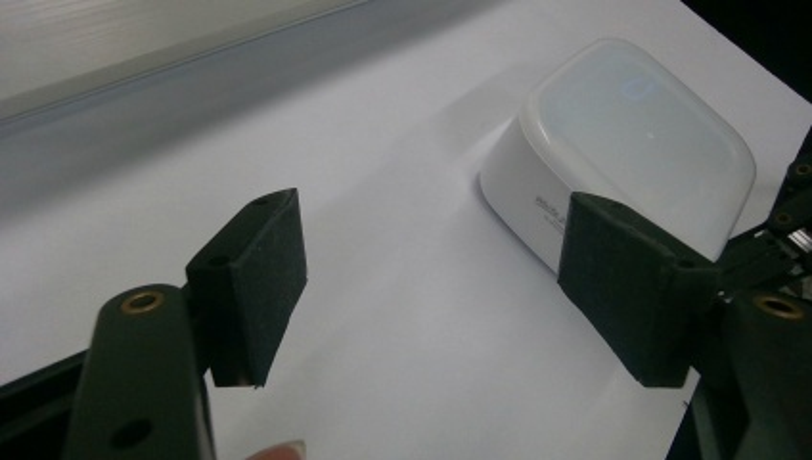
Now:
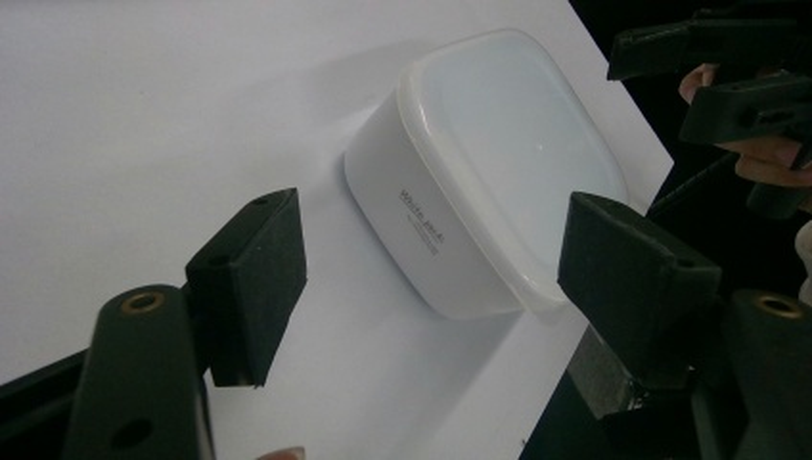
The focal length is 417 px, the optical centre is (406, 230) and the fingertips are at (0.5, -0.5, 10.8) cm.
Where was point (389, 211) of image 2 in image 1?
[527, 215]
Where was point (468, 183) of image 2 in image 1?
[593, 179]
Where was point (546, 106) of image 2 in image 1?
[651, 99]
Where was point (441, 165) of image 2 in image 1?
[567, 169]
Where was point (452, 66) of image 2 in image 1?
[561, 84]
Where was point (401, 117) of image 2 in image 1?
[527, 136]
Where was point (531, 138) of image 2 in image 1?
[643, 131]
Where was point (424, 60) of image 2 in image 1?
[540, 85]
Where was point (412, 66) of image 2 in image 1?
[530, 91]
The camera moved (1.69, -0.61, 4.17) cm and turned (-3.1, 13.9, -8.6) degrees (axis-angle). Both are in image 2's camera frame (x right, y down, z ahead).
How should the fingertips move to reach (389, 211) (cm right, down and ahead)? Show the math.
Same point in image 1: (527, 215)
Lens distortion: small
Corrected for the turn = (527, 215) rotated by (3.1, -13.9, 8.6) degrees = (426, 204)
Shift in x = 426 - 389 = 37 px
Pixels from centre = 426 - 406 = 20 px
Depth = (focal length * move right - pixels from centre * move ahead) / shift = (417 * 1.69 - 20 * 4.17) / 37 = (704.73 - 83.4) / 37 = 621.33 / 37 = 16.8 cm
Right of the camera = (x - centre x) * depth / focal length = (389 - 406) * 16.8 / 417 = -0.7 cm
Down from the camera = (y - centre y) * depth / focal length = (211 - 230) * 16.8 / 417 = -0.8 cm
Offset = (right, down, depth) - fingertips = (-0.7, -0.8, 16.8) - (0.5, -0.5, 10.8) = (-1.2, -0.3, 6.0) cm
Between the fingers? no
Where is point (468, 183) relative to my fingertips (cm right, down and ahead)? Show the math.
Same point in image 1: (593, 179)
Lens distortion: small, but there's too little parallax to triangulate reliably
Estimated depth: about 14.8 cm
Right of the camera = (x - centre x) * depth / focal length = (468 - 406) * 14.8 / 417 = 2.2 cm
Down from the camera = (y - centre y) * depth / focal length = (183 - 230) * 14.8 / 417 = -1.7 cm
Offset = (right, down, depth) - fingertips = (2.2, -1.7, 14.8) - (0.5, -0.5, 10.8) = (1.7, -1.2, 4.0) cm
Between the fingers? no
